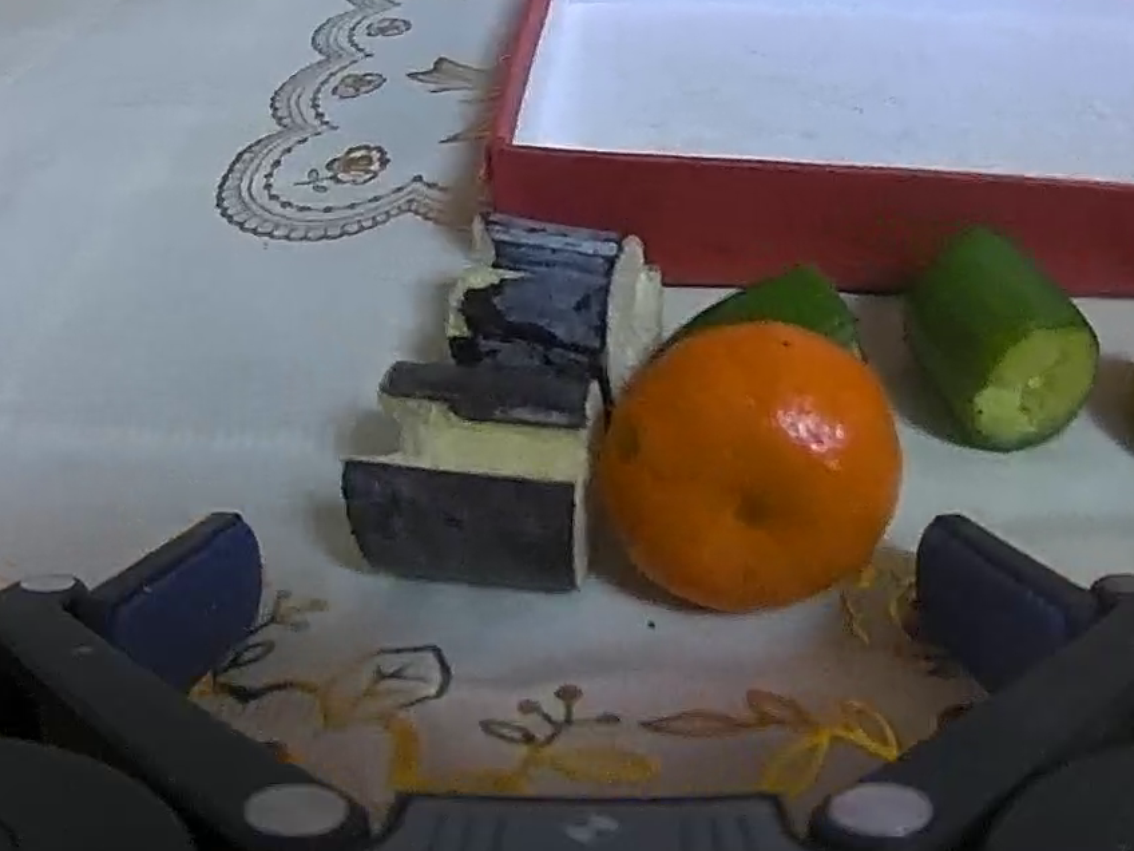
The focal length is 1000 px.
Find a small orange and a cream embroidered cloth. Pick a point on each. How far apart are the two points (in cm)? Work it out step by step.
Small orange: at (748, 470), depth ≈ 13.2 cm
Cream embroidered cloth: at (50, 252), depth ≈ 23.6 cm
Difference across the image ≈ 16.7 cm
Depth difference = 23.6 - 13.2 = 10.4 cm
Distance = √(difference across the image² + depth difference²) = √(16.7² + 10.4²) = 19.7 cm
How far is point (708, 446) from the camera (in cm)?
13.3
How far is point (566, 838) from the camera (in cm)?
5.8
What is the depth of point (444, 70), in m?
0.319
